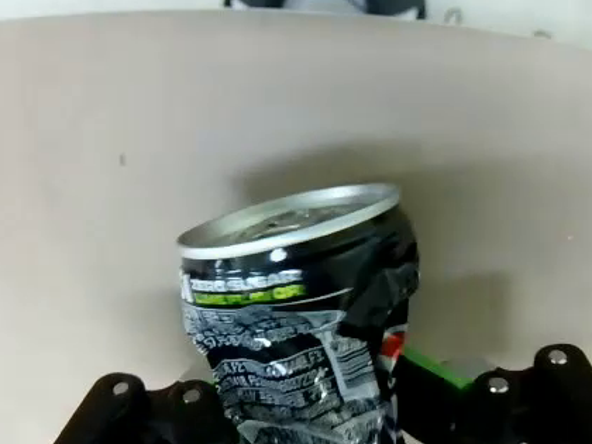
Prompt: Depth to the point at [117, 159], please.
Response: About 0.155 m.

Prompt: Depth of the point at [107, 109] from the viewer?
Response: About 0.151 m.

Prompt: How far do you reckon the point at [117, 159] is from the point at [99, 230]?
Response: About 0.025 m.

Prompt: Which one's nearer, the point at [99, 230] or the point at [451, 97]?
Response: The point at [451, 97].

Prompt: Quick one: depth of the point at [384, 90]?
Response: About 0.141 m.

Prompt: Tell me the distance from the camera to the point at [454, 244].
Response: About 0.150 m.

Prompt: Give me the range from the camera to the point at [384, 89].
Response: About 0.141 m.

